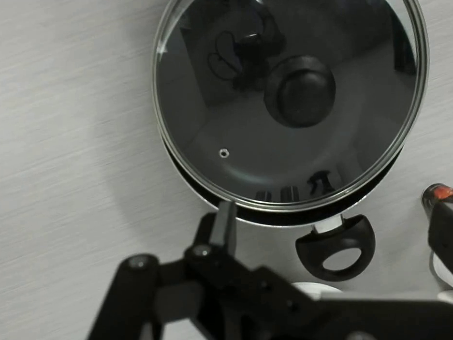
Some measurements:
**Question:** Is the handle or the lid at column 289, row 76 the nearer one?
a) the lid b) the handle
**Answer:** a)

